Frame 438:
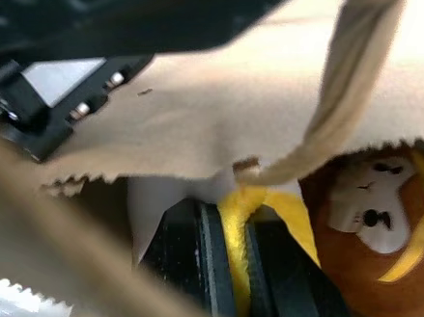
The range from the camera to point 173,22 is 50 mm.
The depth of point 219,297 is 67 mm.
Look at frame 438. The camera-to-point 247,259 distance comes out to 74 mm.
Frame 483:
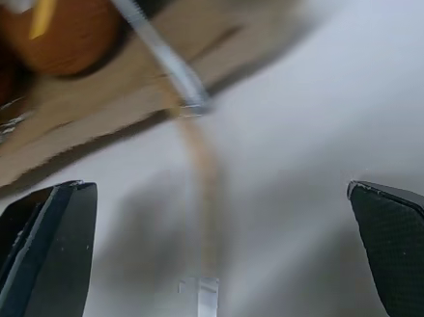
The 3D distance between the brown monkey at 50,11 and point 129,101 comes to 41 mm.
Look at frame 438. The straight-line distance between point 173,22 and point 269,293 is 47 mm.
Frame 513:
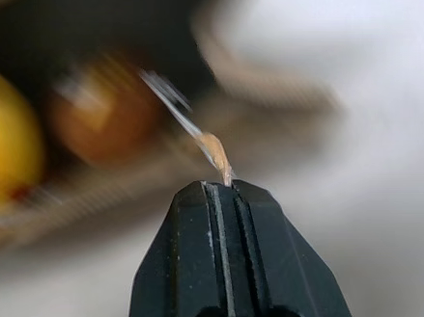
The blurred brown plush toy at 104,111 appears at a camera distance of 143 mm.
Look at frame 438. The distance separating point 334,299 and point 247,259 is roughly 17 mm.
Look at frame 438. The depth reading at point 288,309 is 64 mm.
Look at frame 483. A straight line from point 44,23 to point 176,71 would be 49 mm long.
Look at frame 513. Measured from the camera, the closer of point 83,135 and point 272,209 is point 272,209.
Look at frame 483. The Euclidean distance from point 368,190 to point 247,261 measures 37 mm.
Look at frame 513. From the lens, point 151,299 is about 59 mm away.
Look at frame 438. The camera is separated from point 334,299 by 67 mm.
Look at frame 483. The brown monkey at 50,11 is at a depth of 127 mm.
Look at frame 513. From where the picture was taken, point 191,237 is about 67 mm away.
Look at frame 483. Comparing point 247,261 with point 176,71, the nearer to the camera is point 247,261.
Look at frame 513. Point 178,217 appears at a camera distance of 70 mm.
